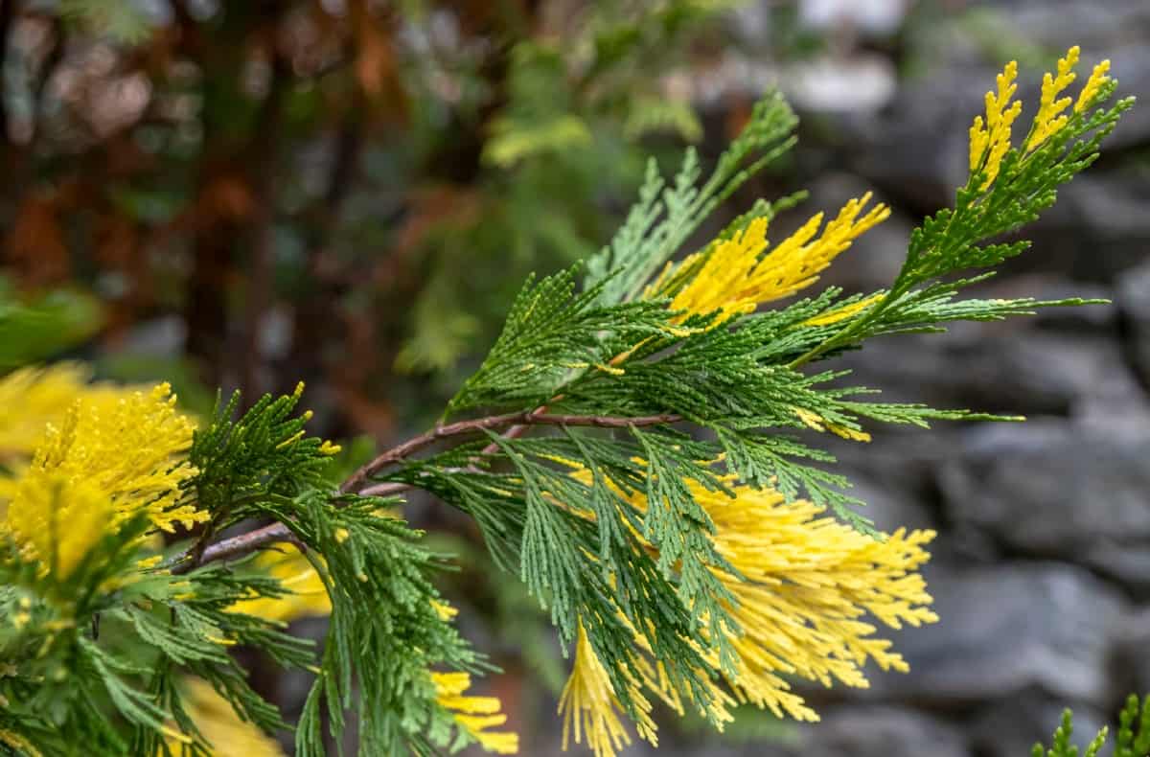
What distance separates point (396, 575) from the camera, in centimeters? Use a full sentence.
Point (396, 575) sits 24.8 cm from the camera.
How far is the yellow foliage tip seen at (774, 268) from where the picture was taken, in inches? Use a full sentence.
From where the picture was taken, the yellow foliage tip seen at (774, 268) is about 11.0 in away.
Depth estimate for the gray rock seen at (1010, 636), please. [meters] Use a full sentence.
The gray rock seen at (1010, 636) sits 1.045 m from the camera.
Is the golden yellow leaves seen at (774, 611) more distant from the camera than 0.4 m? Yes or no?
No
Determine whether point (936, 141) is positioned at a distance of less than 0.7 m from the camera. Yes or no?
No
